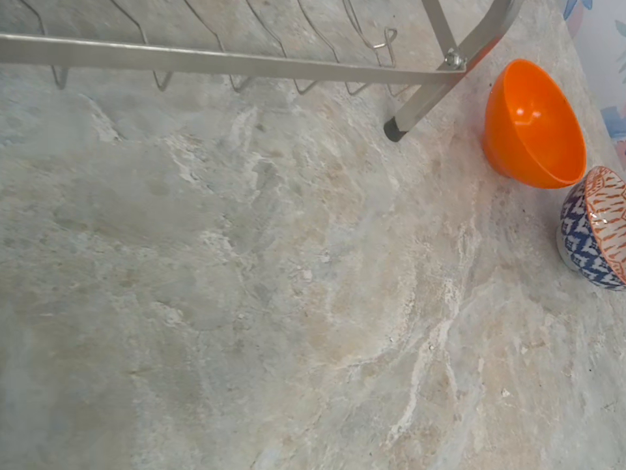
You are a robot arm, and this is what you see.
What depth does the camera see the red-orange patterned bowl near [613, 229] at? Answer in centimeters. 40.0 centimeters
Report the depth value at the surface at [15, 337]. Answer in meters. 0.198 meters
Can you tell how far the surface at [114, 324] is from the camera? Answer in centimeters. 21.3 centimeters
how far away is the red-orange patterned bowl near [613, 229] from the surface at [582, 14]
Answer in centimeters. 41.1 centimeters
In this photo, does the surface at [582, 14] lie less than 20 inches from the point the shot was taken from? No
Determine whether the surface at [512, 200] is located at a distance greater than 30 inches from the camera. No
